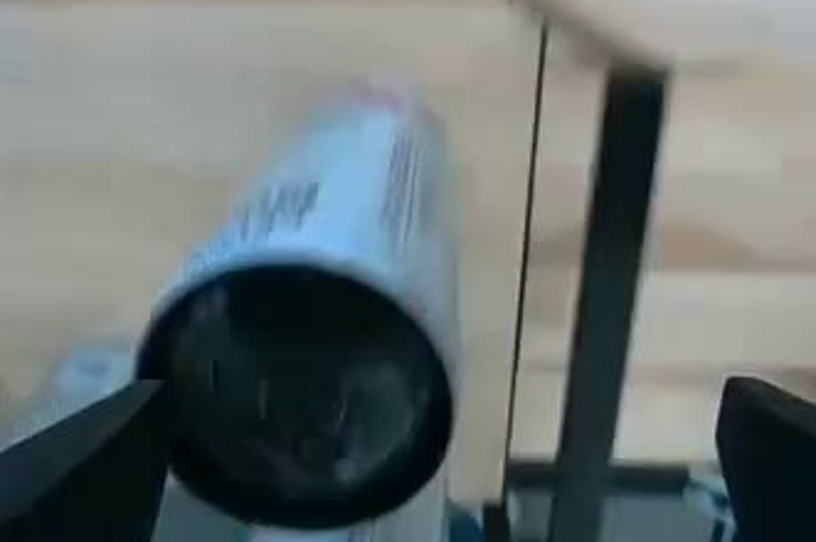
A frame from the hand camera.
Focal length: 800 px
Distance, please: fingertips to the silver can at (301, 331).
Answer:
5.1 centimeters
